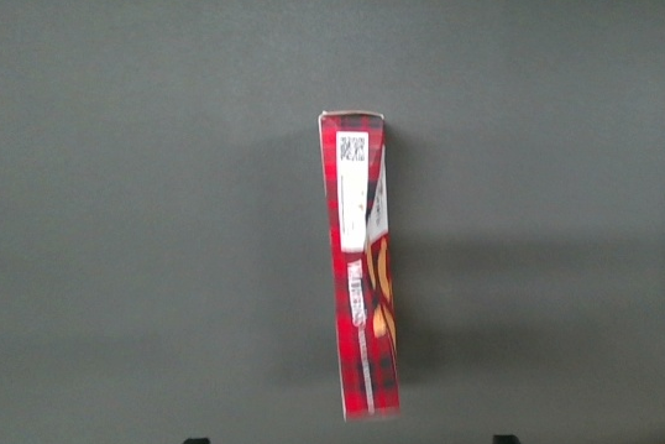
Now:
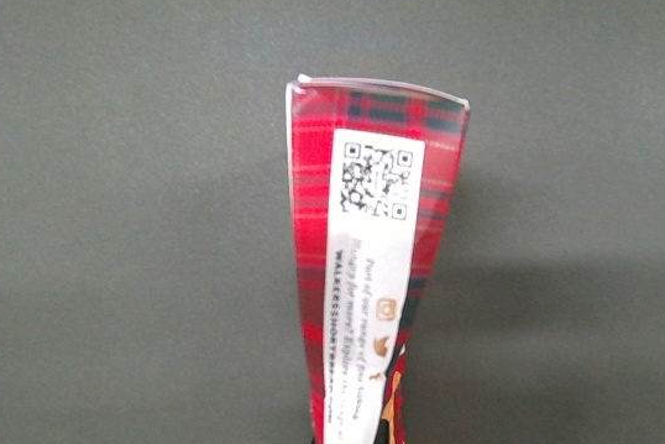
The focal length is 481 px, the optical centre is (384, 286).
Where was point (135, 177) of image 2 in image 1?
[250, 135]
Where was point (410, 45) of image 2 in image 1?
[397, 69]
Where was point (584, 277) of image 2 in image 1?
[485, 195]
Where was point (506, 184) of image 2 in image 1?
[445, 144]
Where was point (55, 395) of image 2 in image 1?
[202, 253]
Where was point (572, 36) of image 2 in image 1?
[481, 66]
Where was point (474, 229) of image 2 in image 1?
[428, 167]
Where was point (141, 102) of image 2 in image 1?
[254, 95]
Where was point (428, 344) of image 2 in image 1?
[403, 229]
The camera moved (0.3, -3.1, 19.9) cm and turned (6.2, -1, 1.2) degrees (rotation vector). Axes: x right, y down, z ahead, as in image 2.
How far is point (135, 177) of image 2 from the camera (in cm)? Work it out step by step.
In image 1: (250, 135)
Lens distortion: small
Without the rotation = (250, 135) rotated by (-6.2, 1, -1.2) degrees = (260, 194)
Parallax in x = 260 - 135 = 125 px
Pixels from centre = 260 - 384 = -124 px
Depth = (focal length × move right - pixels from centre × move ahead) / parallax = (481 × 0.3 - (-124) × 19.9) / 125 = (144.3 - (-2467.6)) / 125 = 2611.9 / 125 = 20.9 cm
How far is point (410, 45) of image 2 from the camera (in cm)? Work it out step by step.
In image 1: (397, 69)
Lens distortion: small
Without the rotation = (397, 69) rotated by (-6.2, 1, -1.2) degrees = (401, 129)
Parallax in y = 129 - 45 = 84 px
Pixels from centre = 129 - 286 = -157 px
Depth = (focal length × move down - pixels from centre × move ahead) / parallax = (481 × (-3.1) - (-157) × 19.9) / 84 = (-1491.1 - (-3124.3)) / 84 = 1633.2 / 84 = 19.4 cm
